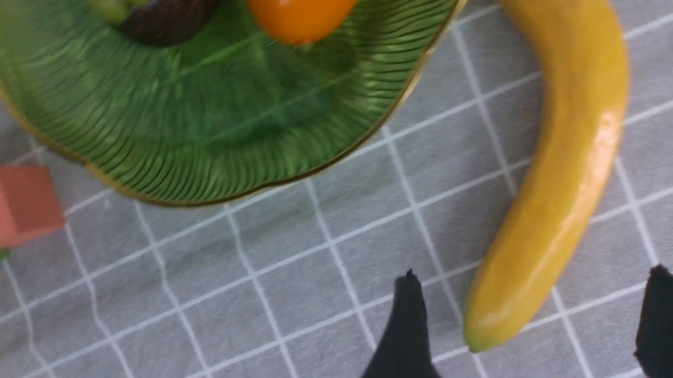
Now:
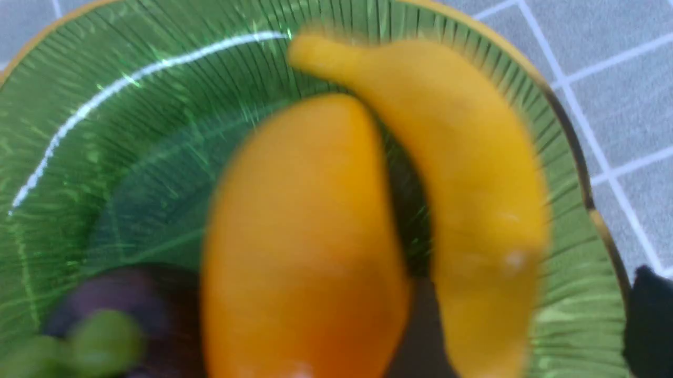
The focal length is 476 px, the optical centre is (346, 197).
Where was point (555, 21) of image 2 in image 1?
out of view
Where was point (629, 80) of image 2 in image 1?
out of view
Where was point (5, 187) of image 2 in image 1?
out of view
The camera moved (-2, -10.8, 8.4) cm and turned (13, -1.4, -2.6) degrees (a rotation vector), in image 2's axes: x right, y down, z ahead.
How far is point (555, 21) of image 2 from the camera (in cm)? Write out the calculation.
Match in image 1: out of view, so can't triangulate
Depth by eye ≈ 19.2 cm
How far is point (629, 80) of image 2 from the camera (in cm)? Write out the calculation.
Match in image 1: out of view, so can't triangulate
Depth by eye ≈ 18.2 cm
